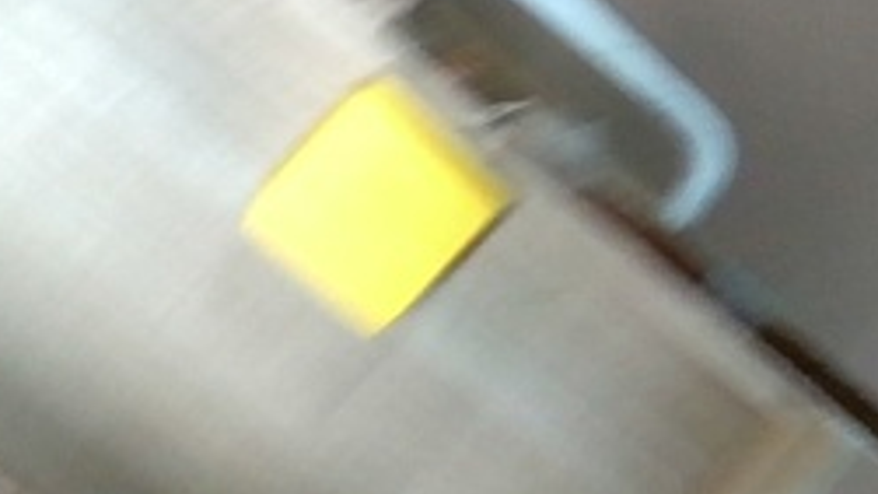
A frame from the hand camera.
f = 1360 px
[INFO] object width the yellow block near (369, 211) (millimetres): 62
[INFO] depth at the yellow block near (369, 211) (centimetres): 38
